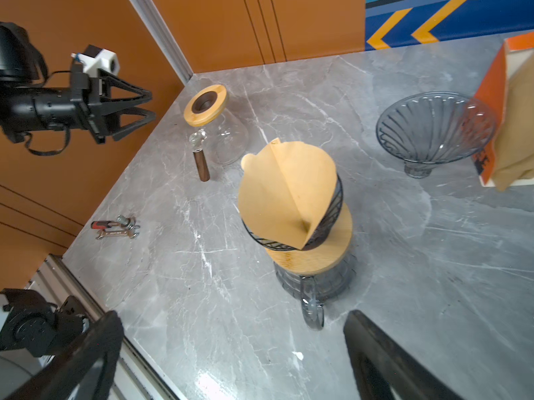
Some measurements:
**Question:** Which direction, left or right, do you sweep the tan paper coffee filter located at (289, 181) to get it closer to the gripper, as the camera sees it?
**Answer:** left

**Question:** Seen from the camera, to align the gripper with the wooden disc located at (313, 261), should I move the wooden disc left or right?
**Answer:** left

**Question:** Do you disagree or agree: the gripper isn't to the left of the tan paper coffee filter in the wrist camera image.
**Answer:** disagree

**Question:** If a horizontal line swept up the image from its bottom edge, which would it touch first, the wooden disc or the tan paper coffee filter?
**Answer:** the wooden disc

